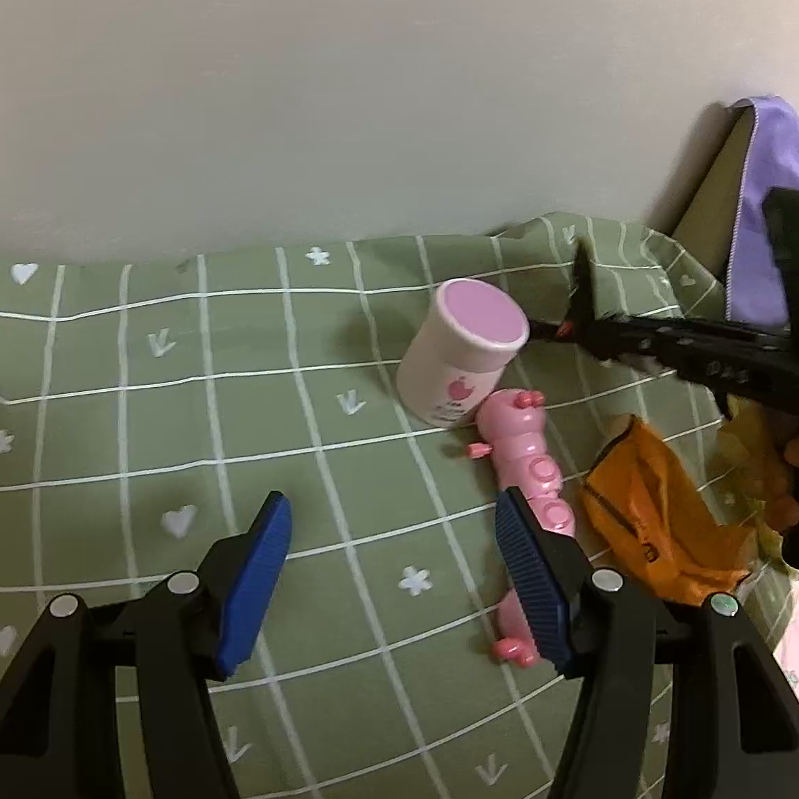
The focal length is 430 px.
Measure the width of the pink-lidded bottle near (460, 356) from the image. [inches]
Roughly 1.8in
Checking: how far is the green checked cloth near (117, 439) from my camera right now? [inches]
Roughly 6.7in
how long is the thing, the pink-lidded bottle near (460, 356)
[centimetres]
Roughly 8.1cm
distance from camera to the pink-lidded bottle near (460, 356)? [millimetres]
Roughly 194mm
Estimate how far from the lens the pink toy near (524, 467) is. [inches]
Roughly 8.0in
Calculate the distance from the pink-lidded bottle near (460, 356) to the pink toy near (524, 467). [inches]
Roughly 2.5in
